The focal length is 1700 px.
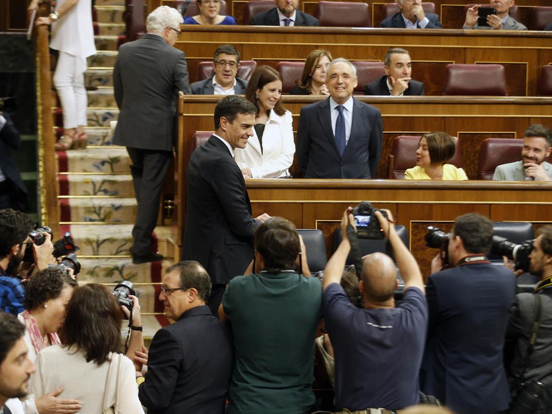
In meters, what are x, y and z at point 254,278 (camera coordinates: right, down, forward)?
(-0.06, 0.19, 4.63)

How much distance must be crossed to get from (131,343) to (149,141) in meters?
3.47

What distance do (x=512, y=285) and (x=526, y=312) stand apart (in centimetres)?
18

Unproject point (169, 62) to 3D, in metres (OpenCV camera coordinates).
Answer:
(-0.52, -0.70, 8.28)

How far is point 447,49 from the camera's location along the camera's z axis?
34.4 ft

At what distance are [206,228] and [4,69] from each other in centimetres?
518

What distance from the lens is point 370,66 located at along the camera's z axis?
9.87m

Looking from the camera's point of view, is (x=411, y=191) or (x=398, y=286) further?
(x=411, y=191)

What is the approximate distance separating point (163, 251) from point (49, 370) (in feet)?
14.9

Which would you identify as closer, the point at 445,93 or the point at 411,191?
the point at 411,191

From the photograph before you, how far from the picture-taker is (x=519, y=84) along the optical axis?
10.6 meters

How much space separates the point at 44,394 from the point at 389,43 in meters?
6.60

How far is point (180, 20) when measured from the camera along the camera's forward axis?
8.58m

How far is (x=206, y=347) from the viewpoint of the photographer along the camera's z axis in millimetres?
4593

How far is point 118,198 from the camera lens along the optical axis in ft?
30.8

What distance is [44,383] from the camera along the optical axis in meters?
4.16

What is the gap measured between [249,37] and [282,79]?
85 centimetres

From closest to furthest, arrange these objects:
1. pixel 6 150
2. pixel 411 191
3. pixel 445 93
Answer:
pixel 411 191
pixel 6 150
pixel 445 93

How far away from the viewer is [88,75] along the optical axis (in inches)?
429

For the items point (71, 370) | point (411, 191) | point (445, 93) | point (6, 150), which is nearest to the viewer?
point (71, 370)

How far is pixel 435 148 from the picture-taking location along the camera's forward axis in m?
7.31

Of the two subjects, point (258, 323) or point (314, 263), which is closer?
point (258, 323)

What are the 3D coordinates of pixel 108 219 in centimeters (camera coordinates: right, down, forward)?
(-91, 7, 919)
